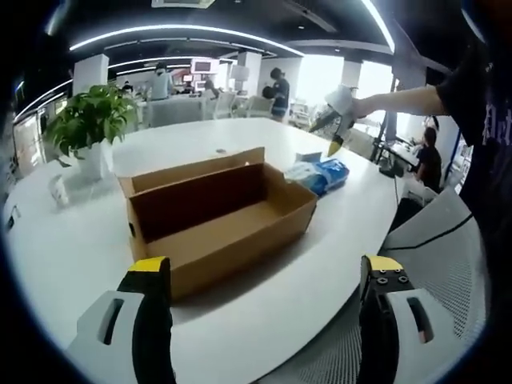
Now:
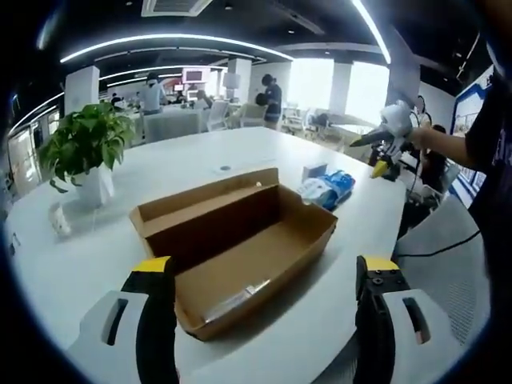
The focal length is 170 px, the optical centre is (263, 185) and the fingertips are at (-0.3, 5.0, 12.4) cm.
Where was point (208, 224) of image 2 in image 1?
[190, 193]
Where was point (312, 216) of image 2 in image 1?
[293, 194]
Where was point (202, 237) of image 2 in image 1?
[184, 204]
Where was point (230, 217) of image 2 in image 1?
[211, 187]
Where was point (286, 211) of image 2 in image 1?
[270, 190]
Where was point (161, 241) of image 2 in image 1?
[144, 203]
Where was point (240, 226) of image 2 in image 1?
[222, 199]
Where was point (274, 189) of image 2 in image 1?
[259, 166]
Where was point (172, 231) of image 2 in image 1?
[155, 195]
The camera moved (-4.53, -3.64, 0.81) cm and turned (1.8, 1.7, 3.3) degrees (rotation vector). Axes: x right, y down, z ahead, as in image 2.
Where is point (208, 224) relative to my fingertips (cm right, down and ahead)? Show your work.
Same point in image 1: (190, 193)
Lens distortion: too large to triangulate
Estimated depth: about 27.1 cm
Right of the camera: about -9.3 cm
Down from the camera: about 6.5 cm
Offset = (right, down, depth) - fingertips = (-9.3, 6.5, 27.1) - (-0.3, 5.0, 12.4) = (-9.0, 1.5, 14.7) cm
Between the fingers? no
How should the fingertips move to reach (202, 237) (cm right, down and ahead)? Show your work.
Same point in image 1: (184, 204)
Lens distortion: too large to triangulate
Estimated depth: about 27.0 cm
Right of the camera: about -10.4 cm
Down from the camera: about 8.8 cm
Offset = (right, down, depth) - fingertips = (-10.4, 8.8, 27.0) - (-0.3, 5.0, 12.4) = (-10.1, 3.8, 14.6) cm
Between the fingers? no
